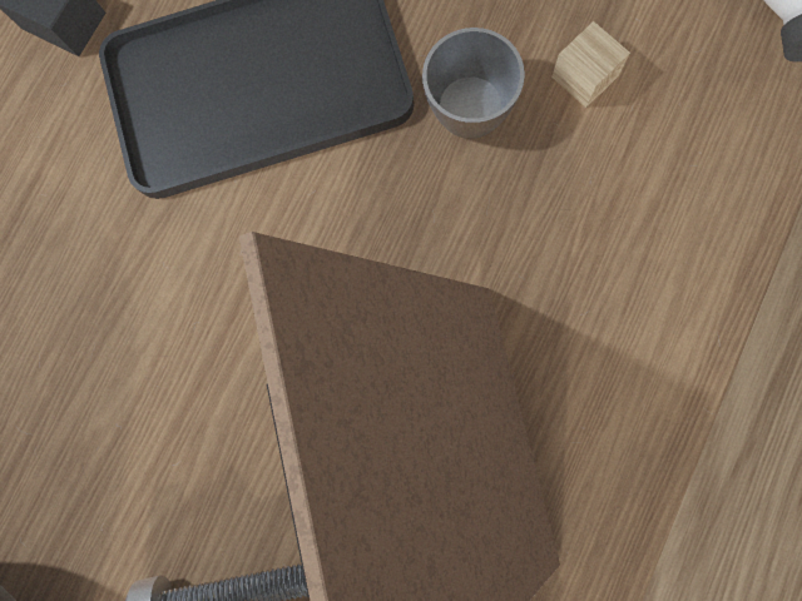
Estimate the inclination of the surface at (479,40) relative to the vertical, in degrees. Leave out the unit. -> 6
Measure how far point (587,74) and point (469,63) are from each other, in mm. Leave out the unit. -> 63
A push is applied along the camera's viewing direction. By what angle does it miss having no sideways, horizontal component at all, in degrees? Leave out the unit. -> 10
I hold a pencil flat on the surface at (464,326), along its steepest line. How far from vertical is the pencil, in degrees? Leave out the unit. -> 23
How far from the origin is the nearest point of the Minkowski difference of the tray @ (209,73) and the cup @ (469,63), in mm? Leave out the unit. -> 10
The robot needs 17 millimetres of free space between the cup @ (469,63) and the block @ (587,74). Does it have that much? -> Yes
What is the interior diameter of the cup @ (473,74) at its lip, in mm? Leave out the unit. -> 47
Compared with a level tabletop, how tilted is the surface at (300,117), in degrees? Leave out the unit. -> 0
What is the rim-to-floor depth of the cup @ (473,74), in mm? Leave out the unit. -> 36
